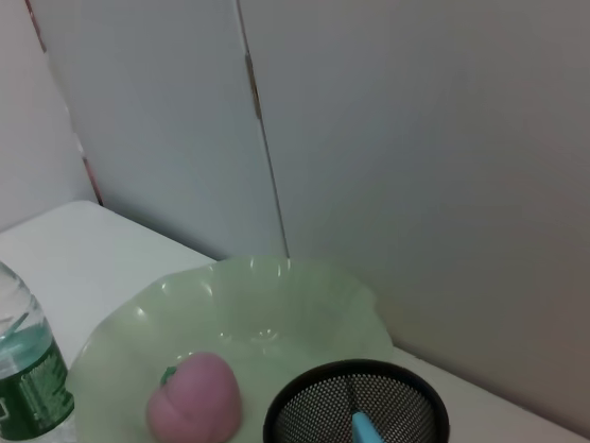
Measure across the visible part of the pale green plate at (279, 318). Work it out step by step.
Real size ~ 20.6 cm
Edge pixels: (76, 409), (384, 326)
Size in pixels = sqrt((384 - 76)**2 + (409 - 326)**2) = 319 px
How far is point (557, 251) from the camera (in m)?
0.339
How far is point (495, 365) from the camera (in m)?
0.418
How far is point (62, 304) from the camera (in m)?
0.628
